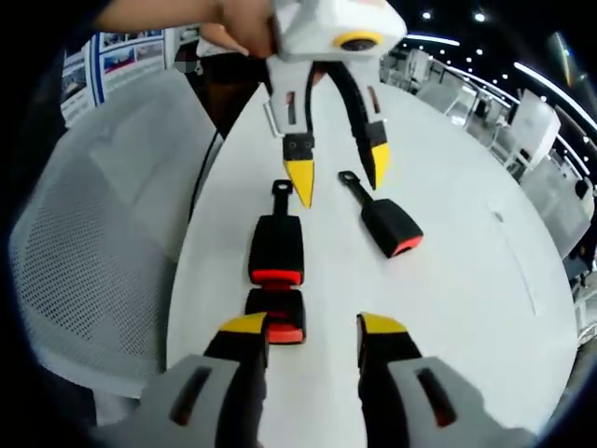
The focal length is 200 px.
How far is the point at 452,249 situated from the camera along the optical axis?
0.745ft

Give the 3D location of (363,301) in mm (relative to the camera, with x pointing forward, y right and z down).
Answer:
(179, 56, 70)

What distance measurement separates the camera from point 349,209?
254 mm

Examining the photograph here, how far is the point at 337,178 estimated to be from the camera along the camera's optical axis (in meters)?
0.293

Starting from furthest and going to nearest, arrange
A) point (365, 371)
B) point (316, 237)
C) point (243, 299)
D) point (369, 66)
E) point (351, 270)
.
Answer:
point (316, 237)
point (351, 270)
point (243, 299)
point (369, 66)
point (365, 371)

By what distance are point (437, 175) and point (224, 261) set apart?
0.428m

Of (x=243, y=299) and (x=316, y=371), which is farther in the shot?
(x=243, y=299)

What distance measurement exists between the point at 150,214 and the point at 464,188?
568mm

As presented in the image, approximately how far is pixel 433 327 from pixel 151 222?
0.332 metres

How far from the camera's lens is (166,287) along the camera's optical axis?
0.174 meters

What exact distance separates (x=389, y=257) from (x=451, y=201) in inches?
8.71

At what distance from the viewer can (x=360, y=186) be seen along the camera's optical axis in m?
0.277

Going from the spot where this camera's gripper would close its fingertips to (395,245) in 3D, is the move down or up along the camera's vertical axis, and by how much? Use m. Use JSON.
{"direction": "up", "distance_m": 0.045}

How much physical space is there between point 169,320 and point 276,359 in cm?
11.0

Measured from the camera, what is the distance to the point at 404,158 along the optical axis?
0.367 m

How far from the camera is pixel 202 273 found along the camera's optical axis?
181mm

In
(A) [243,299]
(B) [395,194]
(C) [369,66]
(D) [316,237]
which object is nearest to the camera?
(C) [369,66]

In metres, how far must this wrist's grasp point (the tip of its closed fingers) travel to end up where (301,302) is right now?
0.027

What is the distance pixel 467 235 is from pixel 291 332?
0.311 meters

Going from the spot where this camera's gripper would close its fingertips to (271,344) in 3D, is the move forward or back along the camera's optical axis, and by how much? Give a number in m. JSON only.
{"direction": "forward", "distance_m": 0.022}

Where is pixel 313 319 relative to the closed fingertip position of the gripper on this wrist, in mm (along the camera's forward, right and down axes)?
(40, 3, 19)

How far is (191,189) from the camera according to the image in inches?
10.09

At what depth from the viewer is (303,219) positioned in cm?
23.6

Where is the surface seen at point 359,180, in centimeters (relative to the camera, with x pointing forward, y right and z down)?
(28.8, 8.2, -7.5)

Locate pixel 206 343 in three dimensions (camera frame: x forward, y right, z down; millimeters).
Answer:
(139, -89, 102)

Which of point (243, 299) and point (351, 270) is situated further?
point (351, 270)

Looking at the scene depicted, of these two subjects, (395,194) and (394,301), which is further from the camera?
(395,194)
